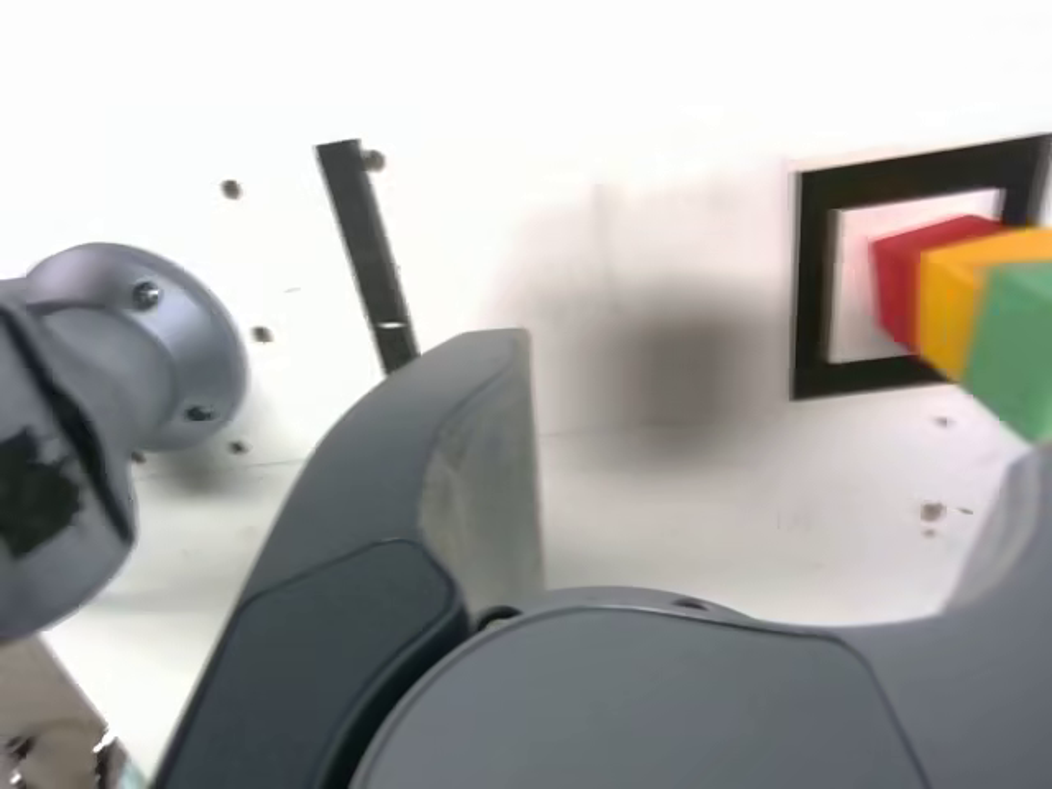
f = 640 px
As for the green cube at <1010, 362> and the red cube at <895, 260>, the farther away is the red cube.
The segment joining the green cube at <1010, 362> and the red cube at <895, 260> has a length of 67 mm.
